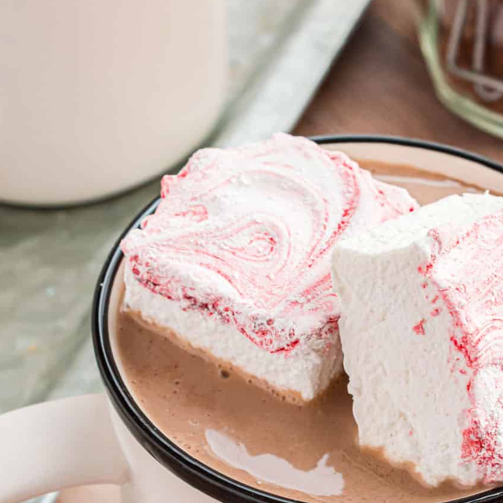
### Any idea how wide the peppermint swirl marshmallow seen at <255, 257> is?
Roughly 4.2 cm.

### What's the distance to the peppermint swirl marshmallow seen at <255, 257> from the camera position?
Estimated at 32.6 cm.

